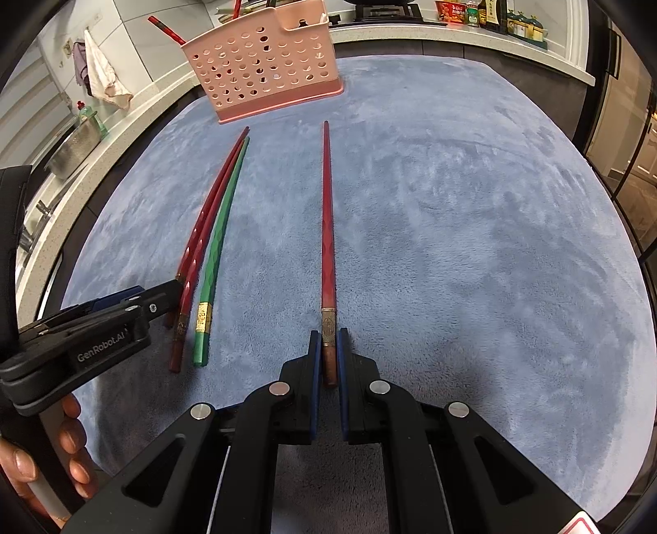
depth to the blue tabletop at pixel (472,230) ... 14cm
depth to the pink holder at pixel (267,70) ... 23cm
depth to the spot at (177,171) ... 26cm
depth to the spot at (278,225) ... 17cm
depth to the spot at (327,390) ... 11cm
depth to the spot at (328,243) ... 15cm
